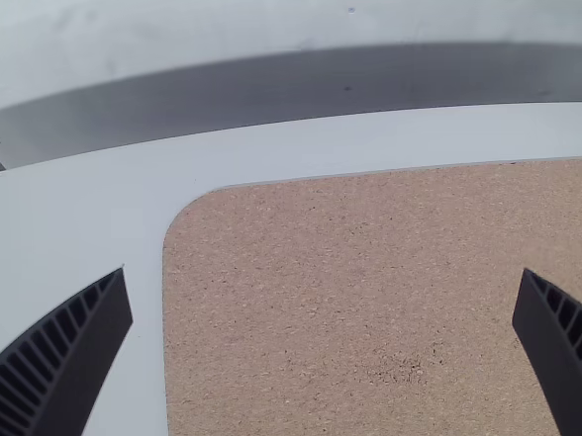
The point at (51, 29) nearer to the lens than the point at (250, 282)?
No

The point at (61, 135) is further than the point at (504, 149) by how much?
Around 421 millimetres

What's the range from the camera to the point at (573, 430)?
Around 87 millimetres

How far from the camera would you say the point at (32, 392) is?
Around 84 millimetres

So how far away from us is the point at (299, 347) in this picture?
Around 282 millimetres

